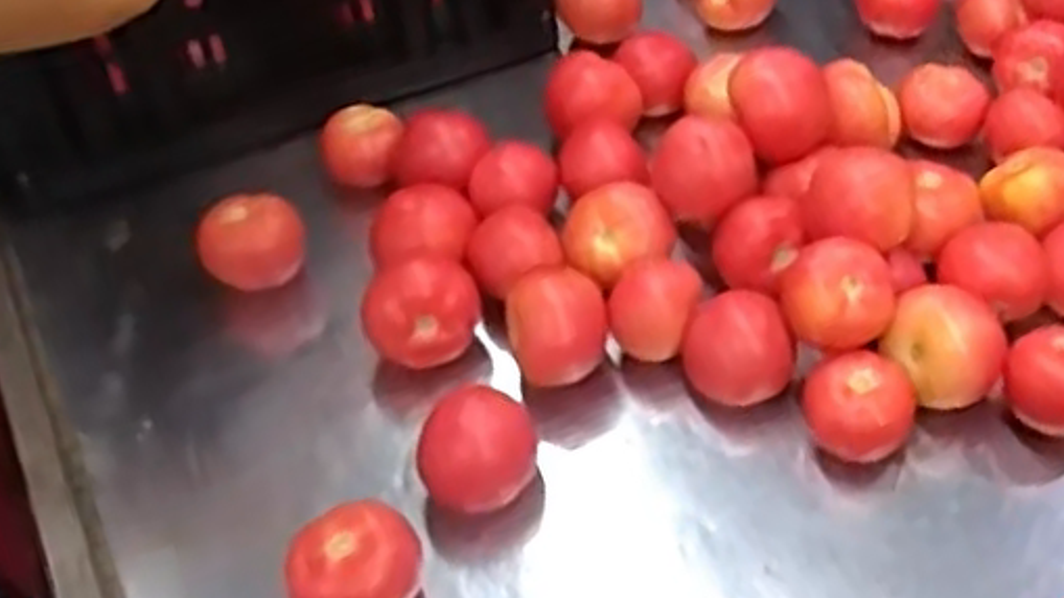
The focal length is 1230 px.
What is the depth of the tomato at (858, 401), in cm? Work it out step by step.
Edges: (859, 350), (858, 467)
True size ≈ 6.5 cm
Size in pixels = √((859 − 858)² + (467 − 350)²) = 117 px
Distance = focal length × true size / size in pixels = 1230 × 6.5 / 117 = 68.3 cm
